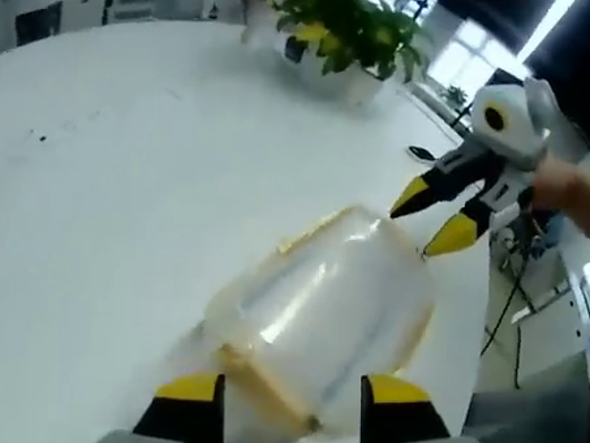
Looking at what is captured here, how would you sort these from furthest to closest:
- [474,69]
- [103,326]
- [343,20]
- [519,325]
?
[474,69] → [519,325] → [343,20] → [103,326]

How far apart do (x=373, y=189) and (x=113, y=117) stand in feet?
1.26

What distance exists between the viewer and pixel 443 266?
37.6 centimetres

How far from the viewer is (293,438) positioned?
0.496 ft

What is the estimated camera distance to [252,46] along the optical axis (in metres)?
0.70

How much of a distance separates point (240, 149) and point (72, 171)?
0.665 feet

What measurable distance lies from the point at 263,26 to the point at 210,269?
762 mm

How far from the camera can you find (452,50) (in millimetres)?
4030

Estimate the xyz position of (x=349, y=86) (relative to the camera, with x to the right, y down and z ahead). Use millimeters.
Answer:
(121, -304, 556)

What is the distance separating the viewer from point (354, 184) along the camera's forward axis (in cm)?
39.6

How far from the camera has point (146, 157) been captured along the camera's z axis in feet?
0.85

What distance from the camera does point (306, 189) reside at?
33.5 cm

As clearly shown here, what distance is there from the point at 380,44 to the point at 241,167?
42.2 centimetres

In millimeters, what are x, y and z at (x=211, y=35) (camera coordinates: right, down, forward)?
(-246, -565, 662)

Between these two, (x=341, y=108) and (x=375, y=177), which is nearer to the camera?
(x=375, y=177)

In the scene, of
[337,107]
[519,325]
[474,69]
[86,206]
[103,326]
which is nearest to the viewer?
[103,326]

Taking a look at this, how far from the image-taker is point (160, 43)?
19.69 inches

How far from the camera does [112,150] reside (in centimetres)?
24.6

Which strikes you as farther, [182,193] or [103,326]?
[182,193]

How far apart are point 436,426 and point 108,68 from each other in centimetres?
59.1

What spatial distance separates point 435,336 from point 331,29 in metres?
0.55

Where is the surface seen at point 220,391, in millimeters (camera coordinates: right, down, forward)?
(-29, 64, 88)

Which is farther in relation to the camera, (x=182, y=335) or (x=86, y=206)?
(x=86, y=206)
